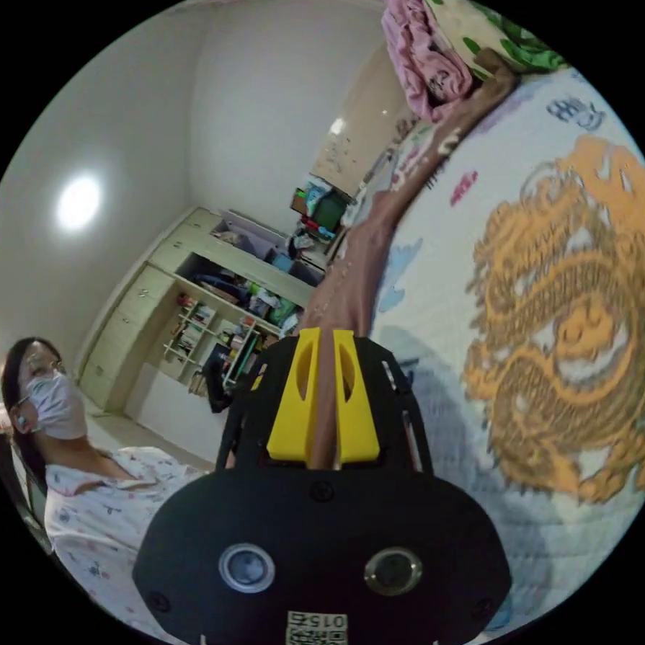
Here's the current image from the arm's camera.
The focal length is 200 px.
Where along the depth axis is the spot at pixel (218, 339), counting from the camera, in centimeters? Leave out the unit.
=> 338.8
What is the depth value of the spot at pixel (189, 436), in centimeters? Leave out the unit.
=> 269.8
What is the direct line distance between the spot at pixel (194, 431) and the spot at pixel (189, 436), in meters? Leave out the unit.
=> 0.130
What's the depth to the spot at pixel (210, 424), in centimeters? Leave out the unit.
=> 289.5
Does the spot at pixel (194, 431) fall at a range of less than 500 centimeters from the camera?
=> Yes.
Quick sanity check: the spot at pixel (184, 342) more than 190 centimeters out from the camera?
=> Yes.
